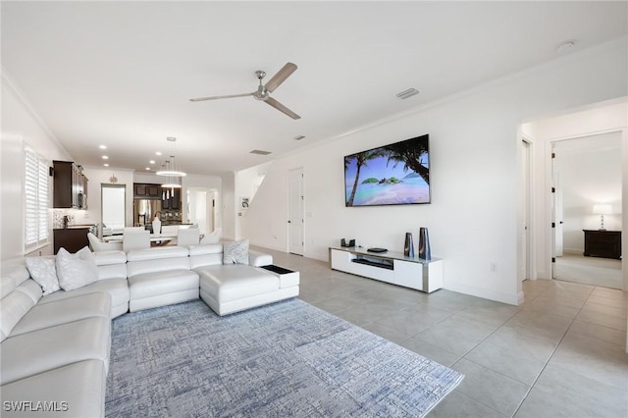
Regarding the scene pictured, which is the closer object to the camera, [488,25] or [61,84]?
[488,25]

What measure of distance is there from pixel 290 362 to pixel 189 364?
0.80 m

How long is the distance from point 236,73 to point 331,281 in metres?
3.36

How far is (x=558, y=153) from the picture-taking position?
6133 millimetres

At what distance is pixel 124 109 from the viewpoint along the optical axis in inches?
159

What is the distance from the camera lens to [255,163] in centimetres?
877

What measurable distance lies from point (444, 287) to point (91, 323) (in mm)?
4139

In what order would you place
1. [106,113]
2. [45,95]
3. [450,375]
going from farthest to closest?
1. [106,113]
2. [45,95]
3. [450,375]

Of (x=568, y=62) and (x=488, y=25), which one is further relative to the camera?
(x=568, y=62)

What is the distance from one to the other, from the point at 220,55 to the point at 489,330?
390 centimetres

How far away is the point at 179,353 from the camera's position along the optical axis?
7.32 ft

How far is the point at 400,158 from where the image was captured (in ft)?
14.5

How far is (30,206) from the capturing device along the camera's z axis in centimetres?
389

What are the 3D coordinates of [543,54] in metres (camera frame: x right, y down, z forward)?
(2.42, -1.63, 2.77)

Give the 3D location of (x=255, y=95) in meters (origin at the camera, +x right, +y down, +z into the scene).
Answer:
(-0.64, -1.24, 2.86)

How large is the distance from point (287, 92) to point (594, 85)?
11.2ft

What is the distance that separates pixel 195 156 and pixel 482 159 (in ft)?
22.8

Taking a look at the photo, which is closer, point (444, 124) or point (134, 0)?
point (134, 0)

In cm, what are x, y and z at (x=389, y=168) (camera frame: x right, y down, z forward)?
(132, -71, 459)

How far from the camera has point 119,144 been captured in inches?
238

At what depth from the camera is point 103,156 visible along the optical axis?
7355mm

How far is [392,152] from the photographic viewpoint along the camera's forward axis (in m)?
4.52

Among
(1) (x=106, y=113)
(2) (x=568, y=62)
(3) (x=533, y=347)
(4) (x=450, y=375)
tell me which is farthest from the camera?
(1) (x=106, y=113)
